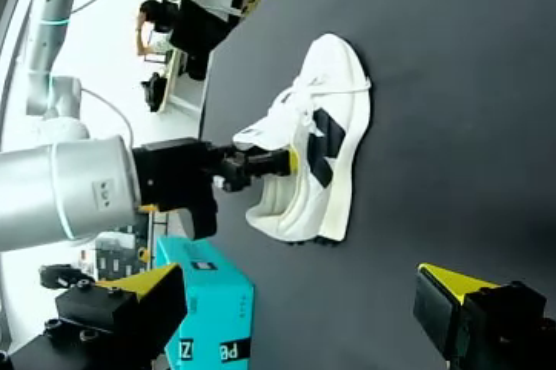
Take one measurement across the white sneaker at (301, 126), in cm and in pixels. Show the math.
Actual span: about 27.4 cm
Edges: (278, 238), (321, 37)
Span in the image = sqrt((321 - 278)^2 + (238 - 37)^2) = 206 px
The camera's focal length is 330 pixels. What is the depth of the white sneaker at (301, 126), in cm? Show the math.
Distance from the camera = focal length * actual span / span in the image = 330 * 27.4 / 206 = 43.9 cm
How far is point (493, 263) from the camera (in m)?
0.240
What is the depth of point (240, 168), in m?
0.318
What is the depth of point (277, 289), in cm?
54.9
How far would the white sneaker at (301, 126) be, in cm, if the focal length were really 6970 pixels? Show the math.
Distance from the camera = focal length * actual span / span in the image = 6970 * 27.4 / 206 = 927.1 cm
